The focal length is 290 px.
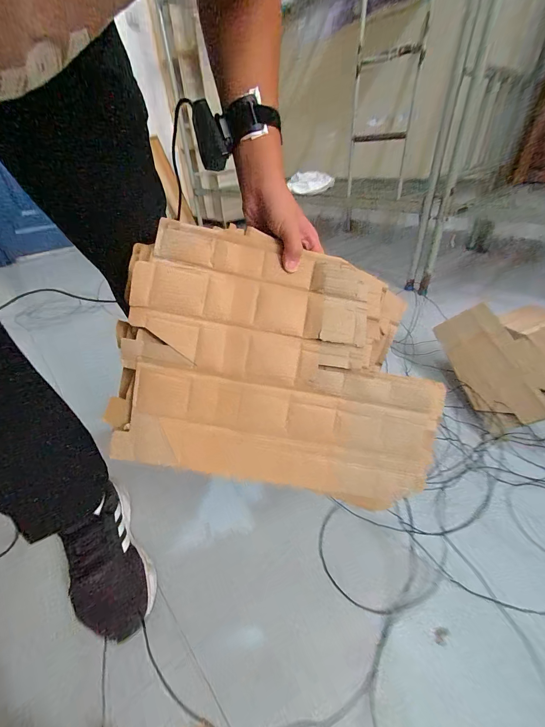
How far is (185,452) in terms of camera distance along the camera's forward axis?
36.8 cm

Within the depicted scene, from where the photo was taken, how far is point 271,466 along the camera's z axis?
365 mm

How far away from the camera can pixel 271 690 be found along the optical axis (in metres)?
0.405

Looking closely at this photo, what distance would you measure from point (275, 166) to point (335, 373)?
0.875 ft

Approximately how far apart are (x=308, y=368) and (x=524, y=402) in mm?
676

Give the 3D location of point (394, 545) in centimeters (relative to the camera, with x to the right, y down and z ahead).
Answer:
(22.5, 33.7, 53.4)

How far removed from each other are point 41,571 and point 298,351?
0.661 meters

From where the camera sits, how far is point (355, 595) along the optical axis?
19.58 inches

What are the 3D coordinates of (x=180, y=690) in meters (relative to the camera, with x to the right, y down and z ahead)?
(-0.134, 0.473, 0.419)

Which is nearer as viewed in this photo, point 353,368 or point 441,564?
point 353,368

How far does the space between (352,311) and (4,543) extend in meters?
0.763

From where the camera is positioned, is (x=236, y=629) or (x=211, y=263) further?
(x=236, y=629)

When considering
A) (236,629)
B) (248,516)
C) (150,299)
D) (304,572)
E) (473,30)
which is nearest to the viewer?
(150,299)

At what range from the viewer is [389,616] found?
47.3 centimetres

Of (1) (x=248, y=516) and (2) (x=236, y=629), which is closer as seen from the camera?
(2) (x=236, y=629)

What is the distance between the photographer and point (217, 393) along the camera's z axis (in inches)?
13.86

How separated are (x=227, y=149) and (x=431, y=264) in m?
1.143

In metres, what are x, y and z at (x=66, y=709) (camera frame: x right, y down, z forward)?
(-0.324, 0.543, 0.455)

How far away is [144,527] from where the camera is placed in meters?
0.602

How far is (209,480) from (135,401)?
0.393 metres

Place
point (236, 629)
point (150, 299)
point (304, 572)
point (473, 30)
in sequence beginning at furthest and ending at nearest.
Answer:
1. point (473, 30)
2. point (304, 572)
3. point (236, 629)
4. point (150, 299)

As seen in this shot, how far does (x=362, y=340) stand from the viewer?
364mm

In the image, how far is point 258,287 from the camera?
35.7 centimetres
